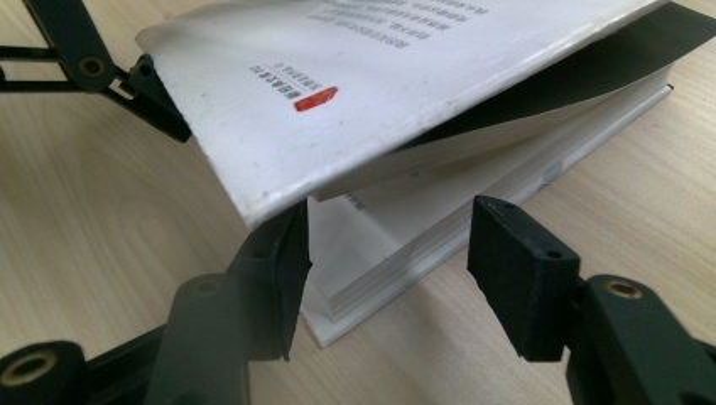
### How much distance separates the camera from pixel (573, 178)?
Approximately 16.5cm.

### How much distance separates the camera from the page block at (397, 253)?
Approximately 12.0cm.

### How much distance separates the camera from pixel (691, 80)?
Approximately 19.3cm.

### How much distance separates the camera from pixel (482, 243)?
Approximately 9.0cm.

